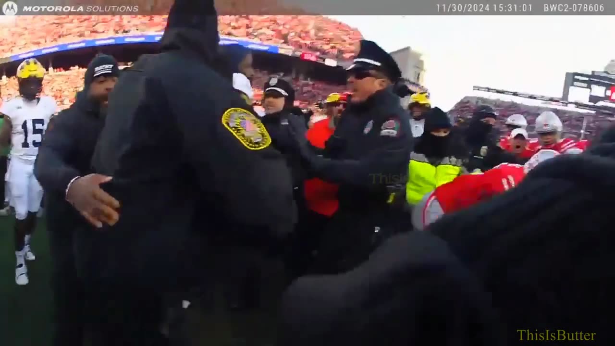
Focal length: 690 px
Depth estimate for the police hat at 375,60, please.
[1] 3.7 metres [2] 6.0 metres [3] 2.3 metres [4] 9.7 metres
[1] 3.7 metres
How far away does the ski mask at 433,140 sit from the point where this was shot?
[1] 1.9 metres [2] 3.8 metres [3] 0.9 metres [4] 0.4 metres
[2] 3.8 metres
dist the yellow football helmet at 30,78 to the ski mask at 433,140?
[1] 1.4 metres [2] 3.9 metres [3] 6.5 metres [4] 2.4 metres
[4] 2.4 metres
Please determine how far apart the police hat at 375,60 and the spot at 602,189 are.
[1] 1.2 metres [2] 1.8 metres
[2] 1.8 metres
